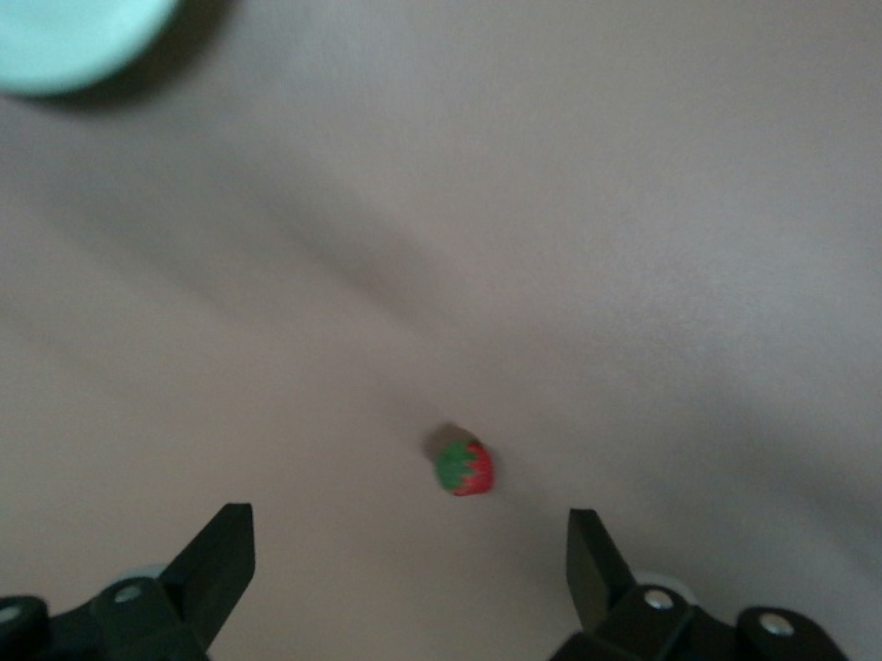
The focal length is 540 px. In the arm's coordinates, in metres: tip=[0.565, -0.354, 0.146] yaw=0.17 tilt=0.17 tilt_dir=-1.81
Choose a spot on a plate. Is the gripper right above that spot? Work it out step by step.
Plate: pixel (69, 35)
Going straight down, the gripper lands at: (444, 384)
Offset right in the picture ≈ -0.180 m
Offset up in the picture ≈ 0.185 m
Picture right, in the arm's axes = (cos(yaw), sin(yaw)) = (cos(0.17), sin(0.17)) = (0.986, 0.169)
Picture up, in the arm's axes = (-sin(yaw), cos(yaw)) = (-0.169, 0.986)
Move = offset right × picture right + offset up × picture up = -0.180 × (0.986, 0.169) + 0.185 × (-0.169, 0.986) = (-0.209, 0.152) m
Goal = tip + move = (0.565, -0.354) + (-0.209, 0.152) = (0.356, -0.202) m
Length of the move = √((-0.209)² + 0.152²) = 0.258 m
Lined up (within 0.02 m)? 0.258 ≥ 0.02, so no
